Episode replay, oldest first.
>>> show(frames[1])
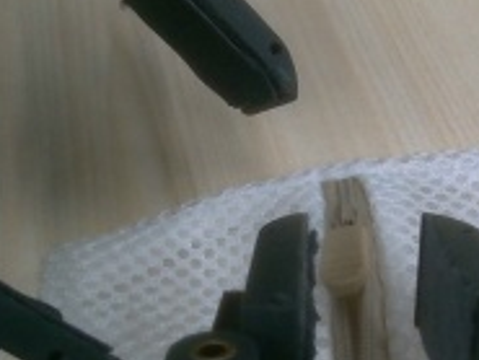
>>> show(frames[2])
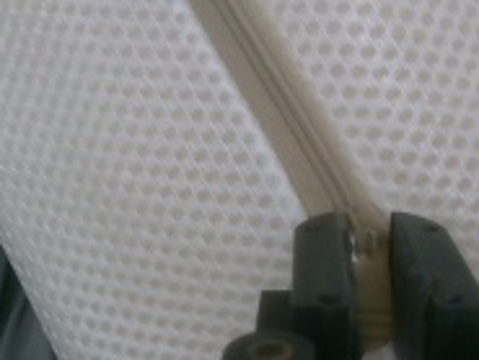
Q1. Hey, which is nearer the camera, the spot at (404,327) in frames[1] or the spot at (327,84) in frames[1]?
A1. spot at (404,327) in frames[1]

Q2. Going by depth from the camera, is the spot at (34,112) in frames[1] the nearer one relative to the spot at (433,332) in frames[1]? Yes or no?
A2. No.

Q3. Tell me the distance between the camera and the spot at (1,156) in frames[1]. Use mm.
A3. 171

